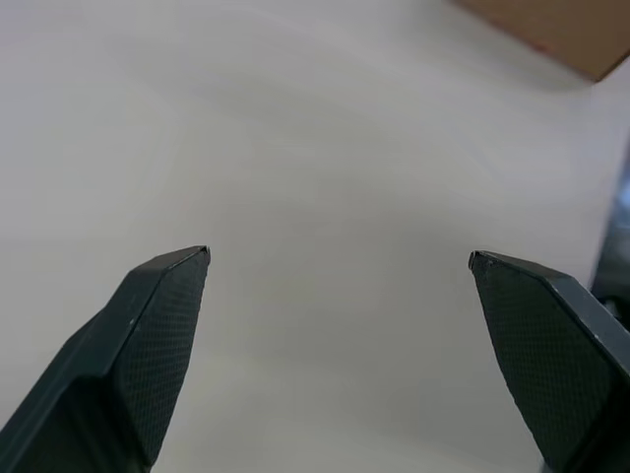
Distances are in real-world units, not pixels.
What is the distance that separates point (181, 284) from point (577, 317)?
0.241 ft

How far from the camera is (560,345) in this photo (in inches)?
2.59

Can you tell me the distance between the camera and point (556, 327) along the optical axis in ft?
0.219

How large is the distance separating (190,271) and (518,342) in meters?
0.072

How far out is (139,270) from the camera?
7.3 centimetres

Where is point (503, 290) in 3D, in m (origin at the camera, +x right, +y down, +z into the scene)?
(0.042, 0.012, 0.086)

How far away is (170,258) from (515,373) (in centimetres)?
7.8

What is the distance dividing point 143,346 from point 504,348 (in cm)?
7.3

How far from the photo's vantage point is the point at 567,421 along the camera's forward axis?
64 mm

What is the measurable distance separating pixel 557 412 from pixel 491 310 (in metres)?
0.029

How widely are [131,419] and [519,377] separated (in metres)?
0.072

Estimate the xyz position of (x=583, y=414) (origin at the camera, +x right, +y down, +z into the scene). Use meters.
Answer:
(0.042, 0.028, 0.060)

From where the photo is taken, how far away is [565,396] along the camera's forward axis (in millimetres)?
64

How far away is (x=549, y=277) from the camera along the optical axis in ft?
0.238

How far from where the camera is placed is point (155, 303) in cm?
6.7

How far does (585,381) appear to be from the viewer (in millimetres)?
60

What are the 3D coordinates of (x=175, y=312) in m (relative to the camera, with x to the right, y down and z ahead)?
(-0.028, 0.015, 0.077)

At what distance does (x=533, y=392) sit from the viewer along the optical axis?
7.3 centimetres
